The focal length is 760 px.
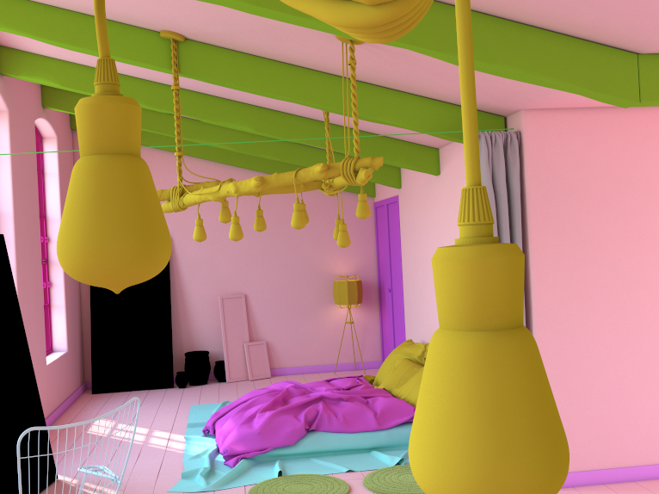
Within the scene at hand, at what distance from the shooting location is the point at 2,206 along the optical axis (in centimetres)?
791

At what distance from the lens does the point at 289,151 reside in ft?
32.2

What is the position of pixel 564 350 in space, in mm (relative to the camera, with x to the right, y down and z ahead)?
(1822, 803, 5928)

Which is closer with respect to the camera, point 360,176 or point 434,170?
point 360,176

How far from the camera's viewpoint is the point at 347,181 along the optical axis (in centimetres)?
502

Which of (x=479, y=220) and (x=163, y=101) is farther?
(x=163, y=101)

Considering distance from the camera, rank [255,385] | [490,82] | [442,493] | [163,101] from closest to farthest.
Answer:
[442,493] → [490,82] → [163,101] → [255,385]

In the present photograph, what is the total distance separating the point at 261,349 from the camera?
11.5 metres

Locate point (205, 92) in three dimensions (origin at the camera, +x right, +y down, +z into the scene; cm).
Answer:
(-128, -158, 781)

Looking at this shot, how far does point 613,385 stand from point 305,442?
278 cm

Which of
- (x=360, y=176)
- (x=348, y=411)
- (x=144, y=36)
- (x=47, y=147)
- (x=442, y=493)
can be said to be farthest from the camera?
(x=47, y=147)

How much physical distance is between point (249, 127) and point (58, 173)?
364 centimetres

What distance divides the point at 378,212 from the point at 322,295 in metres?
1.54

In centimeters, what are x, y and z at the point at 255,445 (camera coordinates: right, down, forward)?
(-67, 181, 698)

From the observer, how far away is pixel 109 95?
0.67m

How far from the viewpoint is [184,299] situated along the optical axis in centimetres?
1146

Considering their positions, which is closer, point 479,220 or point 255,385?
point 479,220

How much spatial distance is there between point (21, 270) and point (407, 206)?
15.2 feet

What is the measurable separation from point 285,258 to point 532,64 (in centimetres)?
784

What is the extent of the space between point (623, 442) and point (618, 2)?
371 centimetres

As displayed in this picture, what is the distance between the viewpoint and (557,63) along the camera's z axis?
163 inches

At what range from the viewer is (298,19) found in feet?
13.1

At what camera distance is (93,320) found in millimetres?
11027
